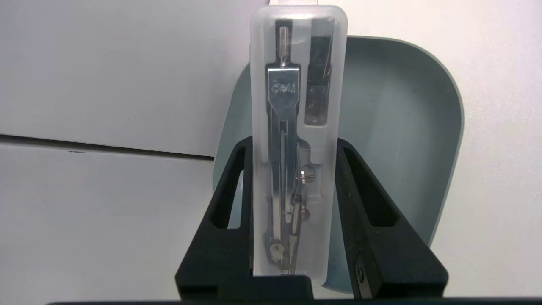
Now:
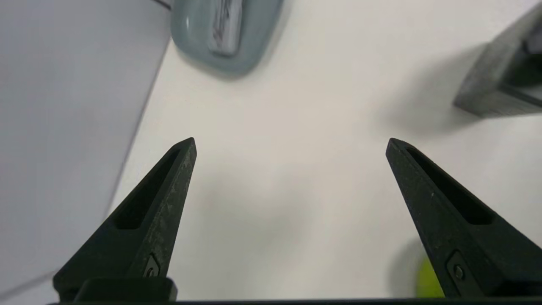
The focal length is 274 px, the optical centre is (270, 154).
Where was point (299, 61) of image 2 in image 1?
[491, 240]
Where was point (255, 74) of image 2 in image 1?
hidden
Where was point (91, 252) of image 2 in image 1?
on the gripper
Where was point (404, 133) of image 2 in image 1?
out of view
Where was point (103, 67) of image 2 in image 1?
[102, 295]
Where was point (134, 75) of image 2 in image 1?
[160, 276]
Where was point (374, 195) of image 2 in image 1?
out of view
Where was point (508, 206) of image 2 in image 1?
out of view
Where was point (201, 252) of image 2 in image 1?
out of view
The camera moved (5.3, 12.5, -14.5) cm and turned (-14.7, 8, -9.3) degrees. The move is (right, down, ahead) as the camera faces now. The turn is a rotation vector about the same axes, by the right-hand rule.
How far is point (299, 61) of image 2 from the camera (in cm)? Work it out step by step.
In image 1: (491, 240)
Lens distortion: small
With the camera's turn undone = (491, 240) rotated by (14.7, -8, 9.3) degrees = (416, 190)
Disparity in y = 190 - 61 = 129 px
Pixels from centre = 190 - 154 = 36 px
Depth = (focal length * move down - pixels from centre * move ahead) / disparity = (274 * 12.5 - 36 * (-14.5)) / 129 = (3425 - (-522)) / 129 = 3947 / 129 = 30.6 cm
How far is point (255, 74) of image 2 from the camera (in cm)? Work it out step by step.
In image 1: hidden, so can't triangulate
Depth by eye ≈ 32.7 cm
